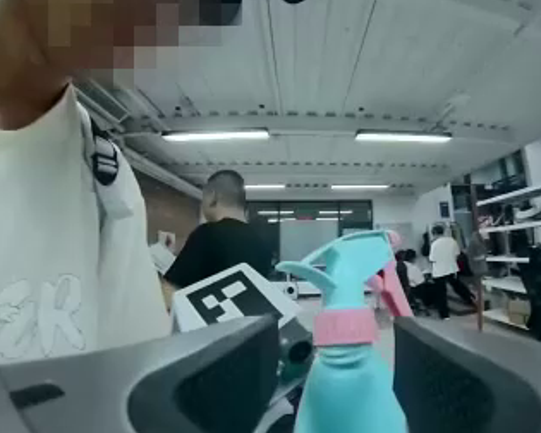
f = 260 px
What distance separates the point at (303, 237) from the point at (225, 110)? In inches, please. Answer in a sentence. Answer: Measured point to point, the point at (303, 237) and the point at (225, 110) are 121.6 in apart.
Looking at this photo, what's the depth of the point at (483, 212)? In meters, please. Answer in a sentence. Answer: The point at (483, 212) sits 3.352 m from the camera.
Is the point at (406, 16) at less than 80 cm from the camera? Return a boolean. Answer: False
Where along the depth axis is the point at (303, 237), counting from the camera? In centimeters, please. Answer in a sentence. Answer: In this image, the depth of the point at (303, 237) is roughly 540.6 cm.
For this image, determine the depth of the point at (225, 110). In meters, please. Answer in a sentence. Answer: The point at (225, 110) appears at a camera distance of 3.271 m.
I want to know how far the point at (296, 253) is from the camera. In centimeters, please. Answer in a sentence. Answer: In this image, the depth of the point at (296, 253) is roughly 541.9 cm.
